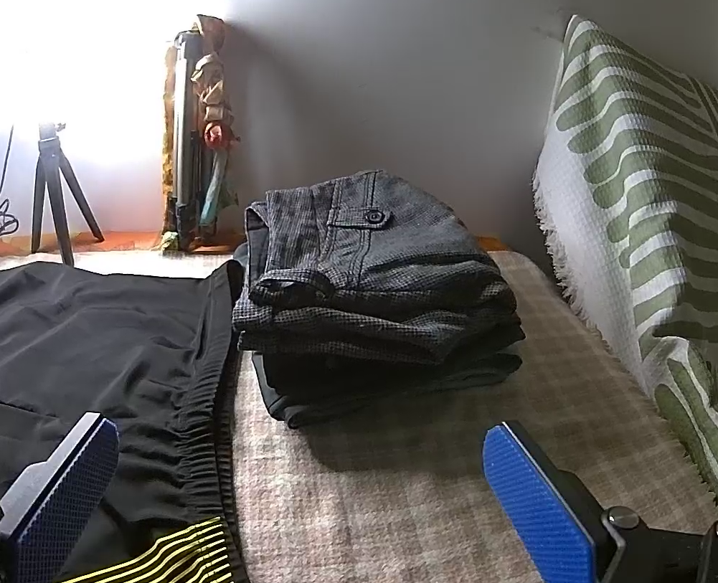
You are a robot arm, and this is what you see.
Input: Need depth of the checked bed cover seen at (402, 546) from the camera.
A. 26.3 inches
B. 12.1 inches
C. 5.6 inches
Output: B
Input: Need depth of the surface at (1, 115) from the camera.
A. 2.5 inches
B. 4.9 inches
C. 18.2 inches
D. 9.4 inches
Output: C
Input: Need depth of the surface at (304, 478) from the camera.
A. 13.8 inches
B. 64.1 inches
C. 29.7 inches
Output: A
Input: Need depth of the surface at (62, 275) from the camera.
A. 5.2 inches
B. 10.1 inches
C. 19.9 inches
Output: C
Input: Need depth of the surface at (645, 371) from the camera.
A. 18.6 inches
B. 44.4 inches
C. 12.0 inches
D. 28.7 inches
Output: A
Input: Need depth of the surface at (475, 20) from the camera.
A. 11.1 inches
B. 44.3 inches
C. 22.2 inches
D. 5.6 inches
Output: C
